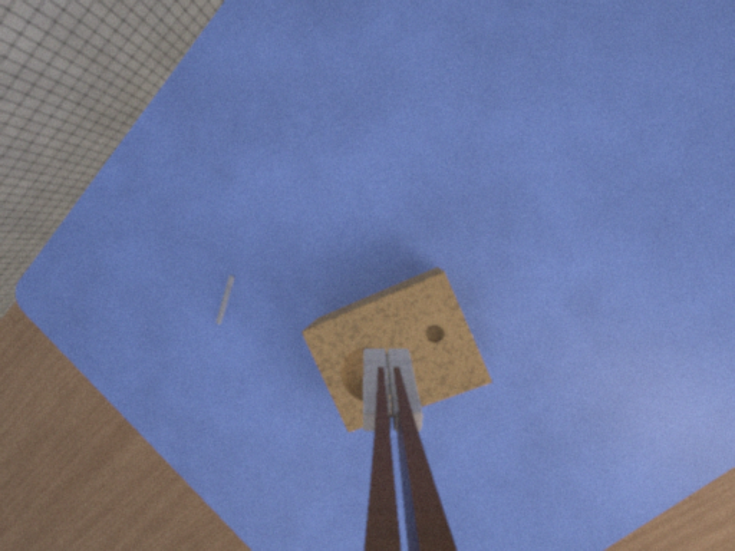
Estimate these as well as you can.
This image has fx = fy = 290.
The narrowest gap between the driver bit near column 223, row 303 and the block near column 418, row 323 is 6.4 cm.
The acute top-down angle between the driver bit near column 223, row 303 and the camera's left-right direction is 70°.
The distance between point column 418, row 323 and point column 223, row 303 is 13.6 cm.
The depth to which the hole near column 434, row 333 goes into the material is 0.5 cm.
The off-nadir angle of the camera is 9°.
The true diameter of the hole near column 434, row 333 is 1.0 cm.
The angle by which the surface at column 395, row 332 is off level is 0°.
